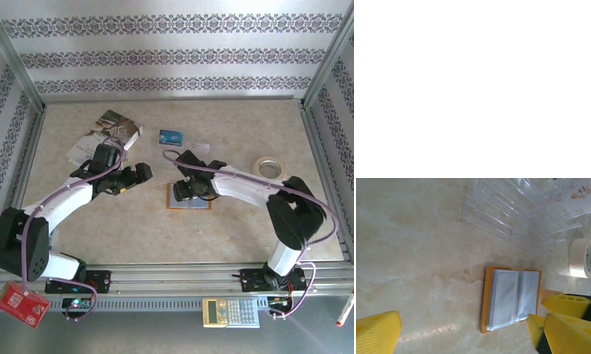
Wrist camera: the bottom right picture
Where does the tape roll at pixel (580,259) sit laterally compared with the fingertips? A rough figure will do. Seen from the wrist camera, the tape roll at pixel (580,259) is offset from the fingertips by 29 centimeters to the right.
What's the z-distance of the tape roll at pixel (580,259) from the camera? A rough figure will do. The tape roll at pixel (580,259) appears at a camera distance of 39 centimeters.
